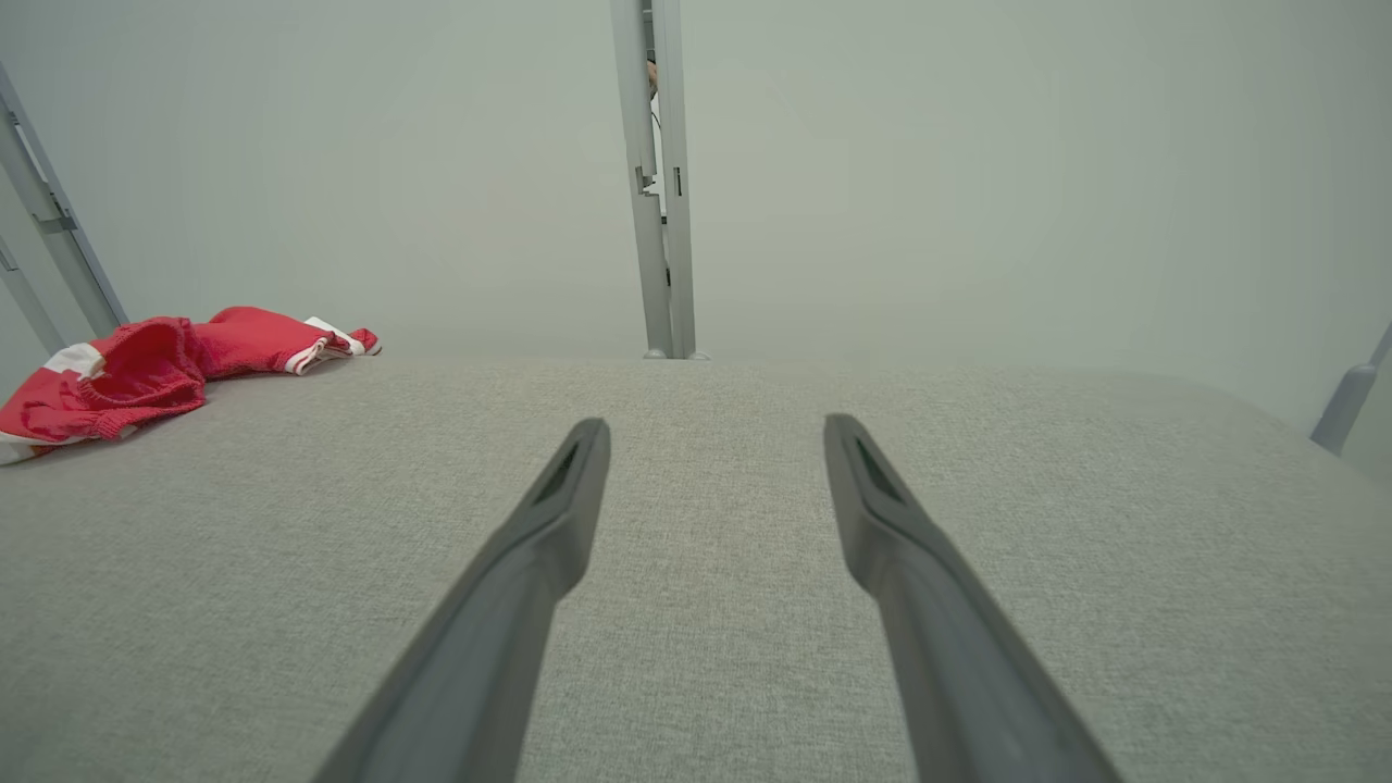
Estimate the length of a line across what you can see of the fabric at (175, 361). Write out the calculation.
Actual size ≈ 8.2 cm
Endpoints: (161, 317), (191, 409)
Size in the image = √((191 − 161)² + (409 − 317)²) = 97 px
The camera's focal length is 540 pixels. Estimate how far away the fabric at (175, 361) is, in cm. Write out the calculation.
Depth = focal length × actual size ÷ size in the image = 540 × 8.2 ÷ 97 = 45.6 cm
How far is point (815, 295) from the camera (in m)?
0.75
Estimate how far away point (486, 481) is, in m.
0.33
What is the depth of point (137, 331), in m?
0.42
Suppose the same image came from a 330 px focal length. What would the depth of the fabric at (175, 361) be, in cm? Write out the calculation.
Depth = focal length × actual size ÷ size in the image = 330 × 8.2 ÷ 97 = 27.9 cm
